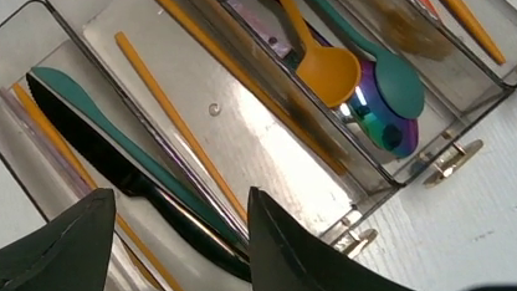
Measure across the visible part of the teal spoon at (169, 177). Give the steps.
Actual size ≈ 18.5 cm
Opposite edges: (42, 67), (242, 241)
Apparent size = √((242 - 42)² + (241 - 67)²) = 265 px
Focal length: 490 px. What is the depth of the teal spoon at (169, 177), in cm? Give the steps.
Depth = focal length · actual size / apparent size = 490 · 18.5 / 265 = 34.2 cm
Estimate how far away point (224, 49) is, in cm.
33.6
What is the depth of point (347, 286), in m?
0.077
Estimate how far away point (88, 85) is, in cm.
34.4
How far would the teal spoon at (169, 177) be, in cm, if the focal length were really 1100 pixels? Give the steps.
Depth = focal length · actual size / apparent size = 1100 · 18.5 / 265 = 76.8 cm
